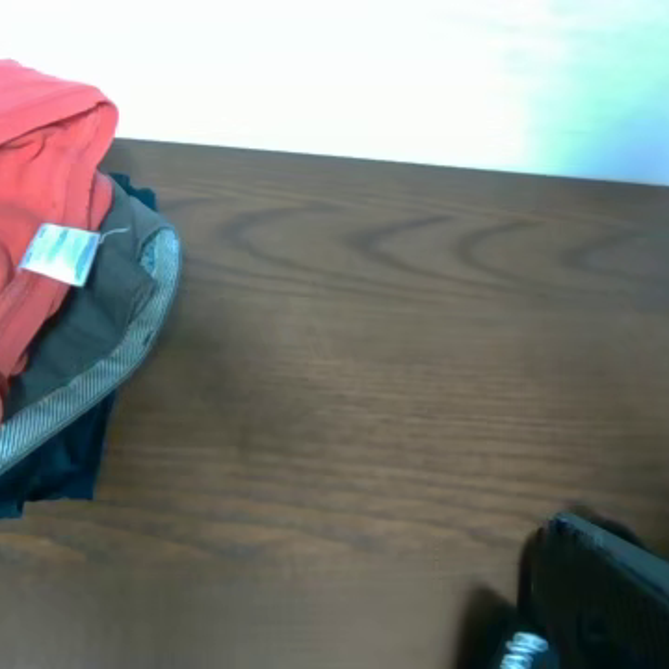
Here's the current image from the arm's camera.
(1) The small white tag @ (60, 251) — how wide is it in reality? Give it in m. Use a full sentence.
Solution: The physical width of the small white tag @ (60, 251) comes out to 0.032m.
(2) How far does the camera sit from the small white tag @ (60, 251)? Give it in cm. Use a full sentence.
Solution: From the viewpoint of this photo, the small white tag @ (60, 251) is 32.1cm away.
